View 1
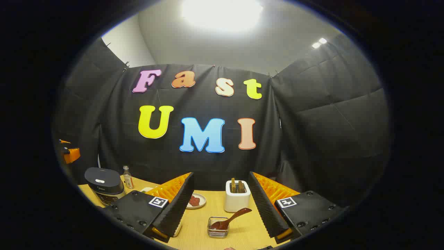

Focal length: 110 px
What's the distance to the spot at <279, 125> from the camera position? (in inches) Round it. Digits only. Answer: 41
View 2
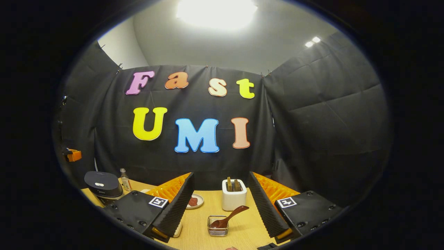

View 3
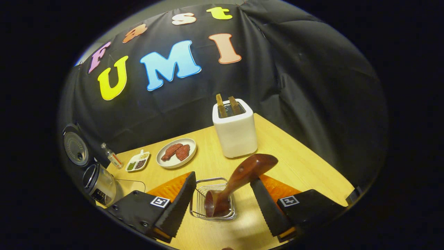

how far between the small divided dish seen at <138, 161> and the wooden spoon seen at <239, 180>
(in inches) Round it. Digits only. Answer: 23
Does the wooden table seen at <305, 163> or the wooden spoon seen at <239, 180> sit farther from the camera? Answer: wooden table
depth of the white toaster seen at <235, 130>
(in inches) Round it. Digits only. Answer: 12
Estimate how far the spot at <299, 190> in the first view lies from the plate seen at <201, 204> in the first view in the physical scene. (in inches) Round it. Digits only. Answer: 31
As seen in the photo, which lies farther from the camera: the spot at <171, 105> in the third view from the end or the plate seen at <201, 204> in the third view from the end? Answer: spot at <171, 105> in the third view from the end
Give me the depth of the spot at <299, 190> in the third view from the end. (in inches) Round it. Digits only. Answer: 25
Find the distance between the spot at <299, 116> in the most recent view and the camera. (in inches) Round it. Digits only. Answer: 25
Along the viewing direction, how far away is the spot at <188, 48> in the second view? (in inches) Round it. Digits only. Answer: 67
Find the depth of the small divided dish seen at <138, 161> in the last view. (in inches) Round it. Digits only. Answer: 17
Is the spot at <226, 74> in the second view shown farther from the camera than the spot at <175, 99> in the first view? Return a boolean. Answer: true
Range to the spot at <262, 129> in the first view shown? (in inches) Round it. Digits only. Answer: 42
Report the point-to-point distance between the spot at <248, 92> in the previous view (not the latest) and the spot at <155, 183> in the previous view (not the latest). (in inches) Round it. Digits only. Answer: 56
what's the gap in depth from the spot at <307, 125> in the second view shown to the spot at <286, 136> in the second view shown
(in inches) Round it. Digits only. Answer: 9
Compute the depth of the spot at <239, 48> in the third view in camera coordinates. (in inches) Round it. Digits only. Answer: 24
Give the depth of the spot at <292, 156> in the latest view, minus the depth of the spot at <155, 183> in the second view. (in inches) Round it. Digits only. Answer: -17
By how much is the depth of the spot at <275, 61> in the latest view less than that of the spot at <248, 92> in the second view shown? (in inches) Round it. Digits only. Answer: 23
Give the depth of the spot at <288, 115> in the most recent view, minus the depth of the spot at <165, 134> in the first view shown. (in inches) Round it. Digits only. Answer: -5
